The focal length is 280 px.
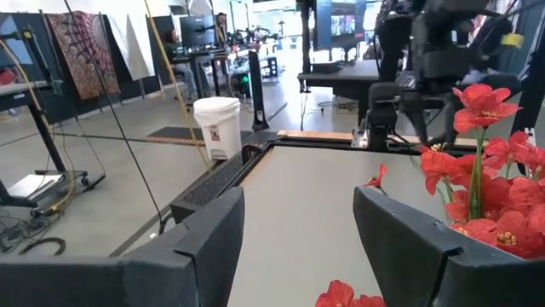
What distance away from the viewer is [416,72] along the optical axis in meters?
0.403

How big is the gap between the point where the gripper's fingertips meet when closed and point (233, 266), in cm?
3.5

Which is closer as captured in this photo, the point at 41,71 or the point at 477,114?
the point at 477,114

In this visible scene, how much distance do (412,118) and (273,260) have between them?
34.1 centimetres

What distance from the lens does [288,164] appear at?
0.860 m

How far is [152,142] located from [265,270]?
11.384 feet

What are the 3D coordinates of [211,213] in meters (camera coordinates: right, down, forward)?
(-0.018, 0.017, 0.080)

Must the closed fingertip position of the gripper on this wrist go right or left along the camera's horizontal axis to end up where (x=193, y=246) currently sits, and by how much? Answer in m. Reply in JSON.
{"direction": "left", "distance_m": 0.028}

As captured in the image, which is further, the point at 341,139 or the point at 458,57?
the point at 341,139

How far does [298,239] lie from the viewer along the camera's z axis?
559 millimetres

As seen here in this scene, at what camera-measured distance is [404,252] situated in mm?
72

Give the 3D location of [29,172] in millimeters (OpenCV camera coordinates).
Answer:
(-2516, 168, 2800)

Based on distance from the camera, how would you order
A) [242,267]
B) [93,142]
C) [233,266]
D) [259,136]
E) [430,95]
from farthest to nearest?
1. [93,142]
2. [259,136]
3. [242,267]
4. [430,95]
5. [233,266]

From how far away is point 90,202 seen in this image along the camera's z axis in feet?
7.831

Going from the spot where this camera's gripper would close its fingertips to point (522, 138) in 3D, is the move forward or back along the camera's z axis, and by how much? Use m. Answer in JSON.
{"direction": "forward", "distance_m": 0.101}

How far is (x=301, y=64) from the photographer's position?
5.027 feet

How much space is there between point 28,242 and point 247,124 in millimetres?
2512

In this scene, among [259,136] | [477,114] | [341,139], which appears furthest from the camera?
[259,136]

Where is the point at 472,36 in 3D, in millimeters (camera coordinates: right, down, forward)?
(264, -160, 365)

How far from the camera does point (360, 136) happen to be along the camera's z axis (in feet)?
3.176

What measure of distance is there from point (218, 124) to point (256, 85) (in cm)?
103.5

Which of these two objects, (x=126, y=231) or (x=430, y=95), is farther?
(x=126, y=231)

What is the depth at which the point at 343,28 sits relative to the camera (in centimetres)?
151.1

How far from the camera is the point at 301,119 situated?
3.616 metres

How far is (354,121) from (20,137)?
459.6 centimetres

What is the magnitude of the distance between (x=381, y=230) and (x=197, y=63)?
14.842 feet

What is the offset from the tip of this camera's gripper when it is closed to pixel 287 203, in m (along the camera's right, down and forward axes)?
(0.021, 0.095, 0.563)
